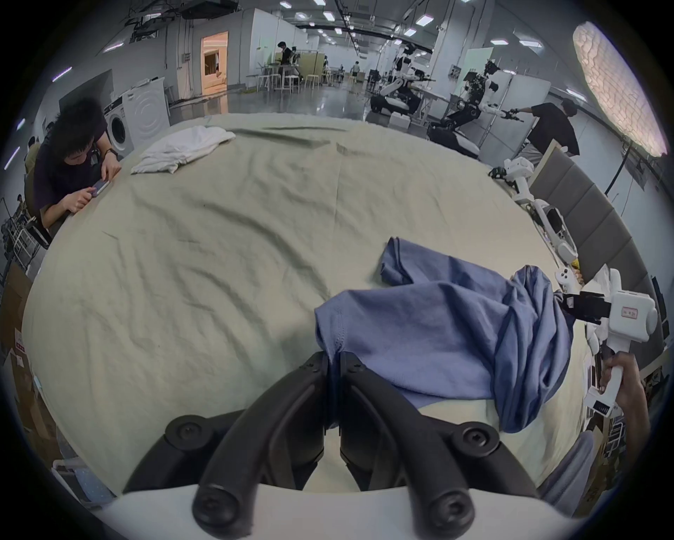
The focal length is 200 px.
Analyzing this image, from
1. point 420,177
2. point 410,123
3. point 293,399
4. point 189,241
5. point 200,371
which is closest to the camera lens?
point 293,399

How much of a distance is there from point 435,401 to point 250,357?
192 millimetres

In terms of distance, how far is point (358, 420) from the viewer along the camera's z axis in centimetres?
6.9

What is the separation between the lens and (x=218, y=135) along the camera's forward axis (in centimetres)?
39.4

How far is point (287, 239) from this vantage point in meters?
0.25

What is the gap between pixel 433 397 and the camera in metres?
0.16

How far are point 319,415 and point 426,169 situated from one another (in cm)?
57.6

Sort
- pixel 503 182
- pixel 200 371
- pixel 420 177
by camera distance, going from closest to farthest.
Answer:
pixel 200 371, pixel 420 177, pixel 503 182

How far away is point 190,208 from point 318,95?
4.78m

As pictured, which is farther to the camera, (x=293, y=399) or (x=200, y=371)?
(x=200, y=371)

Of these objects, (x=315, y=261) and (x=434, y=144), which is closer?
(x=315, y=261)

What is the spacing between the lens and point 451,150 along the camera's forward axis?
696 mm

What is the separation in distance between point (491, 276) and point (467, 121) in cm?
269.2

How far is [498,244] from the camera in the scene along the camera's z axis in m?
0.34

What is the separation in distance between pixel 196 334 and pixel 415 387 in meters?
0.22

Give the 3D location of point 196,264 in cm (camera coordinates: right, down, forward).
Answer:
(-17.3, -0.7, 20.5)

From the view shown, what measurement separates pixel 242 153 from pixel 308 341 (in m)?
0.43

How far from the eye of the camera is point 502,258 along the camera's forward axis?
0.32 m

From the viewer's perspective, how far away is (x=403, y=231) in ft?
0.96

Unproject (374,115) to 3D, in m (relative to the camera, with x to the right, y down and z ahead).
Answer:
(0.614, -2.604, 2.653)

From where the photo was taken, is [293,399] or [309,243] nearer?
[293,399]

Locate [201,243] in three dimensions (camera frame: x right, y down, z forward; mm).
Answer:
(-181, -36, 223)

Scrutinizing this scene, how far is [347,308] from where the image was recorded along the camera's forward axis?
16.8 centimetres
